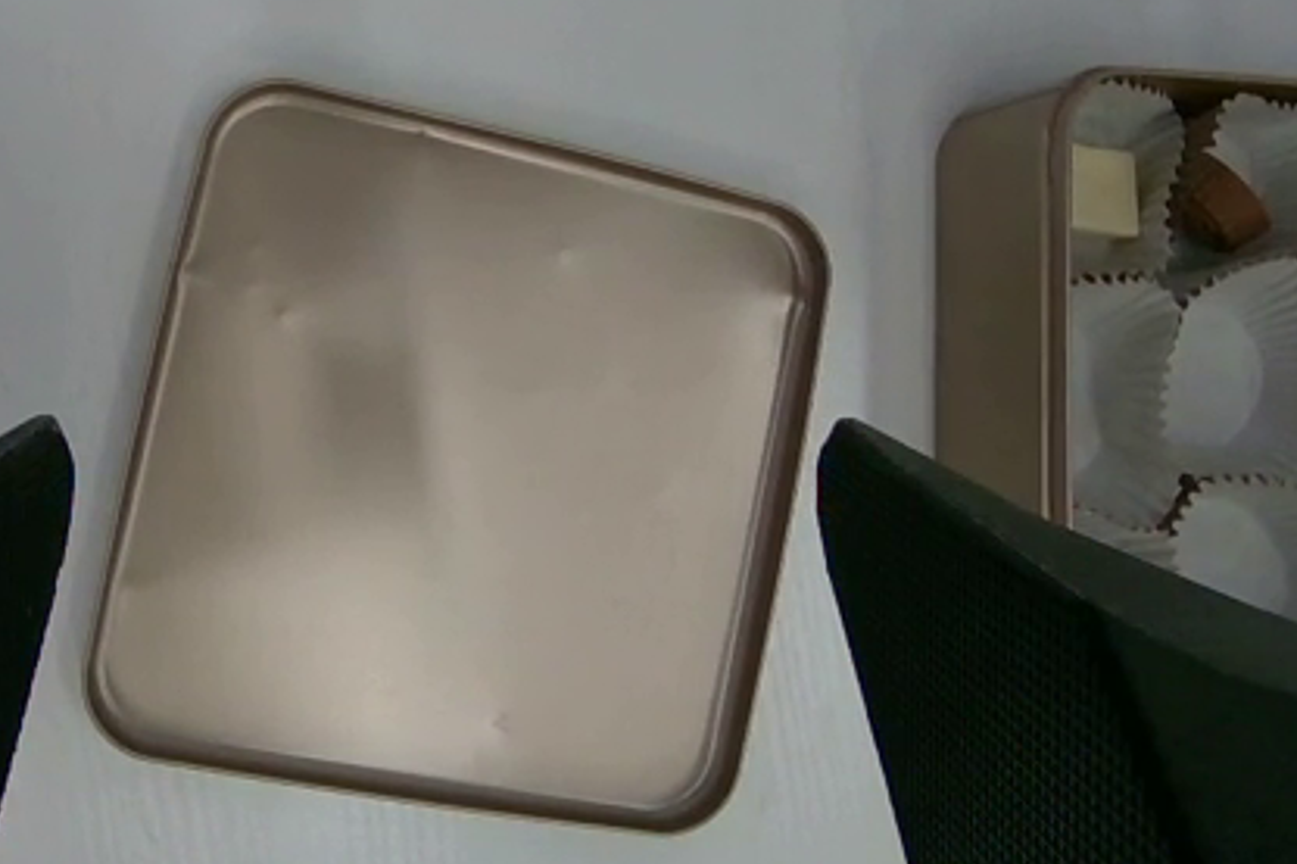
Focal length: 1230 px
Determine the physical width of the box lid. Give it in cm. About 19.0 cm.
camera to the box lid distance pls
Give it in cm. I'd say 34.9 cm.
